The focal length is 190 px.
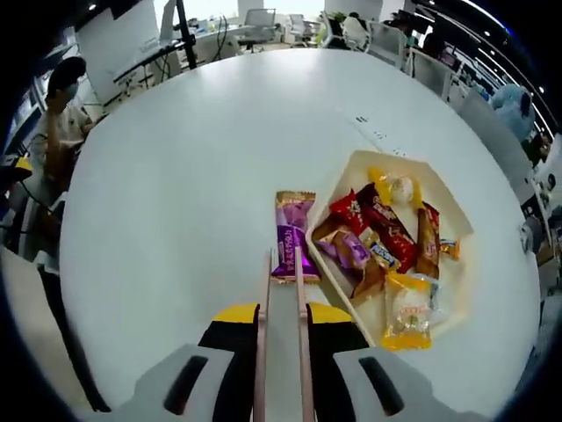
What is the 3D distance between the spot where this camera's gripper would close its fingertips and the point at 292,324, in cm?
3.5

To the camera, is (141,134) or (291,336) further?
(141,134)

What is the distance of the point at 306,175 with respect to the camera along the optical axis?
19.9 centimetres

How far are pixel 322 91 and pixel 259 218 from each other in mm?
288

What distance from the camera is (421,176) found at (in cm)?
18.4

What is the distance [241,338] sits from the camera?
65mm

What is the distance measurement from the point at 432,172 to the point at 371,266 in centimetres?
16.2

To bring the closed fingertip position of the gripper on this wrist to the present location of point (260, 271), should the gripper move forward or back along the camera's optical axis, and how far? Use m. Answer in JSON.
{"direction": "forward", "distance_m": 0.026}

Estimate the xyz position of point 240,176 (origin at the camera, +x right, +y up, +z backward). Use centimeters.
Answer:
(-4.9, 4.5, -19.6)

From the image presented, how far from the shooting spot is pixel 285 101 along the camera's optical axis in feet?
0.884

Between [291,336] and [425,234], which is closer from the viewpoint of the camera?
[291,336]

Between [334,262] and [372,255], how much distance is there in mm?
32

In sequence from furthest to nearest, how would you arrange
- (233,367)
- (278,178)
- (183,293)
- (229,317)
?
(278,178) → (183,293) → (229,317) → (233,367)

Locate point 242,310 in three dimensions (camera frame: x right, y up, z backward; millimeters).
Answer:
(-22, -49, -87)

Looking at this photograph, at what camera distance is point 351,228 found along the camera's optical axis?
0.149 meters

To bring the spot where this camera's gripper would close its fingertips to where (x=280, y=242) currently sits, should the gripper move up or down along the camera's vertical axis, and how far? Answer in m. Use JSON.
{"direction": "up", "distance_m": 0.035}

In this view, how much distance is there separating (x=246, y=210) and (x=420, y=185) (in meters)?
0.213

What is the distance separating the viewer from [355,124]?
0.817 ft

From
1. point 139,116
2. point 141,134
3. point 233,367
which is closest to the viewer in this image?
point 233,367

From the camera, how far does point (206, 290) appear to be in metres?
0.144

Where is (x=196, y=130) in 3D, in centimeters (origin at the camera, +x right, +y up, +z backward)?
(-13.2, 13.0, -23.4)

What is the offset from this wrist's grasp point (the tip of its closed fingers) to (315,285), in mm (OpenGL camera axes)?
(16, -3, -23)

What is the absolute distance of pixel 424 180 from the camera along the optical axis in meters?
0.184

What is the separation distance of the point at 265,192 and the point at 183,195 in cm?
9.3

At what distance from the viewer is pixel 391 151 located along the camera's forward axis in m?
0.227

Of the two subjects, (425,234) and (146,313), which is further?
(425,234)

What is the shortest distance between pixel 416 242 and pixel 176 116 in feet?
1.331
